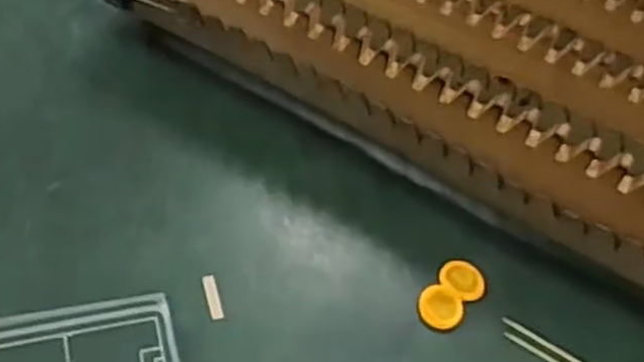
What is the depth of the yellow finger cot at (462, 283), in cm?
38.4
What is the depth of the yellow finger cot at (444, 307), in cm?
37.2
